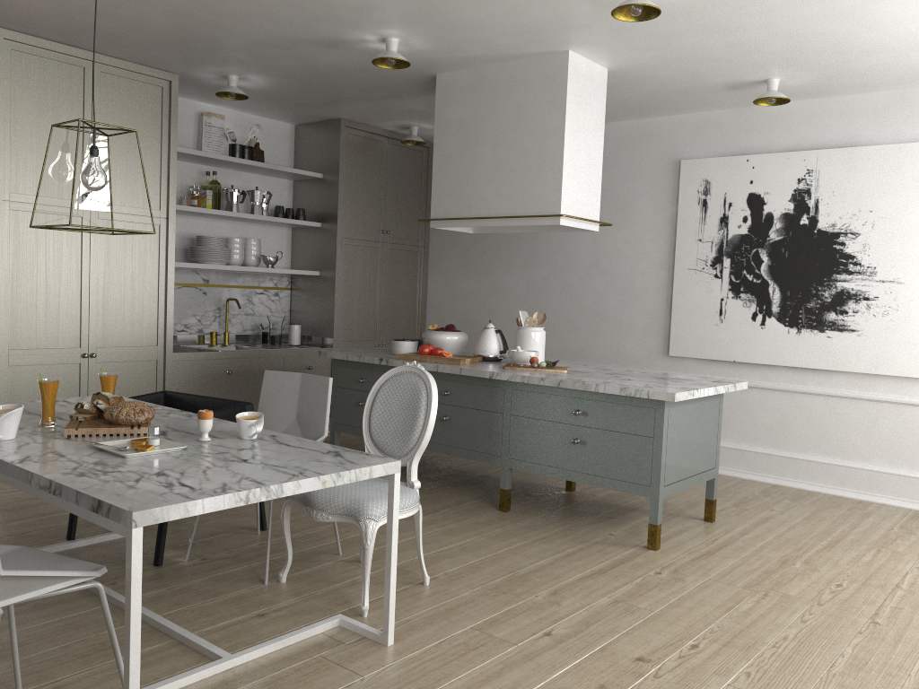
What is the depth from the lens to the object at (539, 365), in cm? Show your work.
Opposite edges: (515, 364), (556, 364)
Real size across the view ≈ 21.3 cm
Size in pixels = 556 − 515 = 41 px
Focal length ≈ 800 px
Distance = focal length × real size ÷ size in pixels = 800 × 21.3 ÷ 41 = 415.6 cm
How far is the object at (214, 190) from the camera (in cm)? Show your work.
Opposite edges: (214, 170), (214, 209)
Real size across the view ≈ 27.0 cm
Size in pixels = 209 − 170 = 39 px
Distance = focal length × real size ÷ size in pixels = 800 × 27.0 ÷ 39 = 553.8 cm
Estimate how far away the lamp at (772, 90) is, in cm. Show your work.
Opposite edges: (753, 100), (790, 100)
Real size across the view ≈ 20.8 cm
Size in pixels = 790 − 753 = 37 px
Distance = focal length × real size ÷ size in pixels = 800 × 20.8 ÷ 37 = 449.7 cm
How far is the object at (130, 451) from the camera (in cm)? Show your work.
Opposite edges: (99, 448), (185, 444)
Real size across the view ≈ 26.4 cm
Size in pixels = √((185 − 99)² + (448 − 444)²) = 86 px
Distance = focal length × real size ÷ size in pixels = 800 × 26.4 ÷ 86 = 245.6 cm
